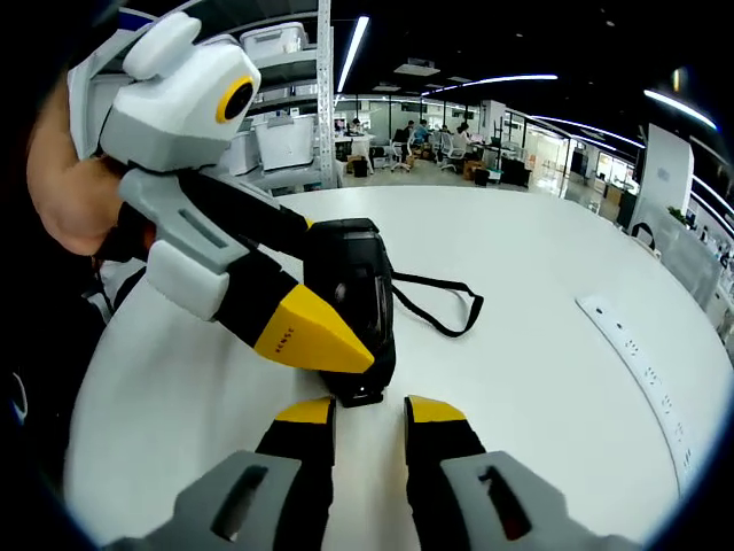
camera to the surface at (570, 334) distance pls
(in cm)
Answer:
Maybe 16.2 cm.
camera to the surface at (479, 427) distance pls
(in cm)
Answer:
Maybe 11.4 cm.
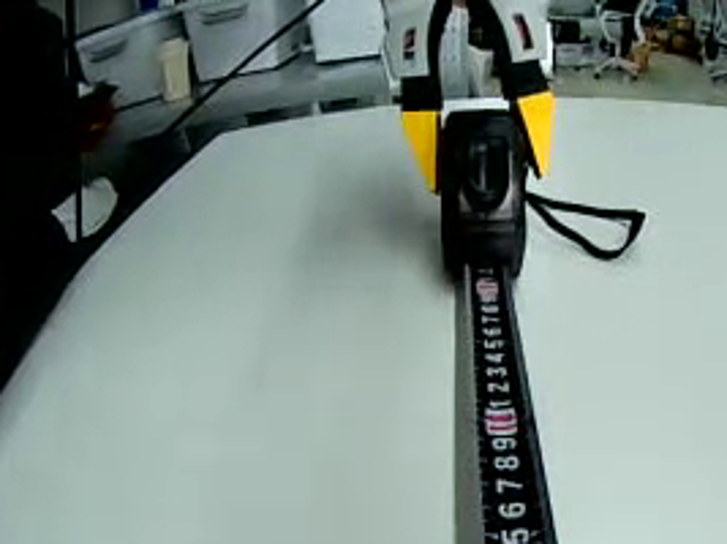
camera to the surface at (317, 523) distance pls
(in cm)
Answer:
Maybe 19.3 cm.
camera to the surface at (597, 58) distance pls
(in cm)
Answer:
Maybe 434.7 cm.
